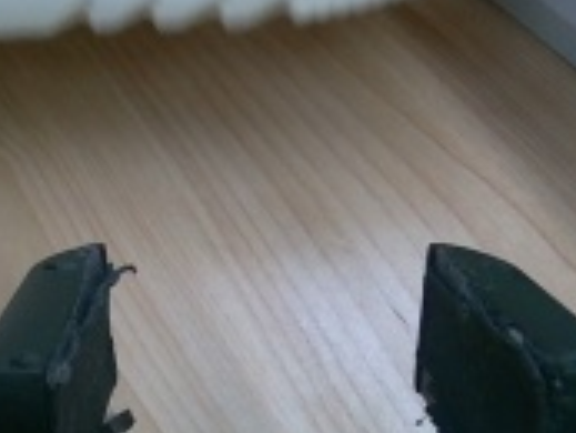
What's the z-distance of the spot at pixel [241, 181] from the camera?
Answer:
About 21.6 centimeters from the camera.
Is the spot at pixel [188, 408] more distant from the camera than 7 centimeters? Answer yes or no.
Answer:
Yes
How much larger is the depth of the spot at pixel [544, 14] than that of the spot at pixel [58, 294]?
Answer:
15.0 centimeters, approximately.
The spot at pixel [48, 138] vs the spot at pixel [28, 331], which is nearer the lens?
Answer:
The spot at pixel [28, 331].
